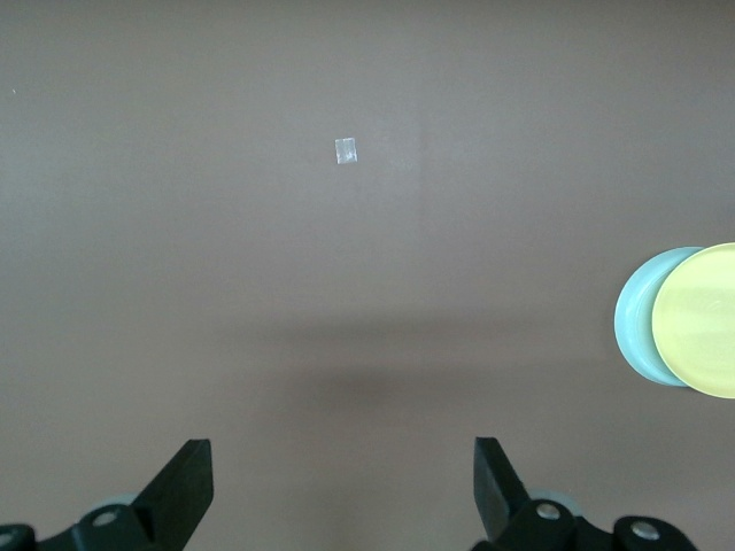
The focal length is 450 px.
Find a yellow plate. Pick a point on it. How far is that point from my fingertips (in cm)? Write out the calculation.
Where the fingertips would meet: pixel (343, 448), depth ≈ 16.4 cm
Yellow plate: pixel (701, 321), depth ≈ 53.9 cm
Forward = object depth - fingertip depth = 53.9 - 16.4 = 37.5 cm
Right of the fingertips ≈ 41.4 cm
Down from the fingertips ≈ -1.1 cm
Total distance = sqrt(forward^2 + right^2 + down^2) = sqrt(37.5^2 + 41.4^2 + (-1.1)^2) = 55.9 cm
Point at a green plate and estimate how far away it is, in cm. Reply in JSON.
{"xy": [635, 316], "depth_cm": 54.6}
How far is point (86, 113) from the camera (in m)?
0.555
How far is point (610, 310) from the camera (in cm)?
56.4
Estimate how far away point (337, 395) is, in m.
0.591
